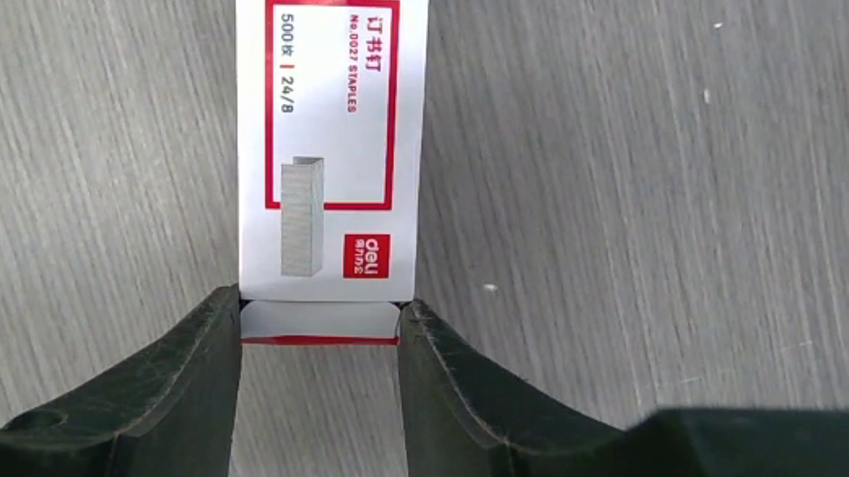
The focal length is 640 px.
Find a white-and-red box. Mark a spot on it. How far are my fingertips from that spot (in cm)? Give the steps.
Where the fingertips would meet: at (319, 311), depth ≈ 14.9 cm
White-and-red box: at (330, 39), depth ≈ 12.6 cm
Forward = object depth − fingertip depth = 12.6 − 14.9 = -2.3 cm
Right of the fingertips ≈ 0.3 cm
Down from the fingertips ≈ -5.6 cm
Distance = √(forward² + right² + down²) = √((-2.3)² + 0.3² + (-5.6)²) = 6.1 cm
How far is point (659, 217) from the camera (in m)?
0.20
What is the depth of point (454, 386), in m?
0.09
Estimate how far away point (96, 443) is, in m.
0.06
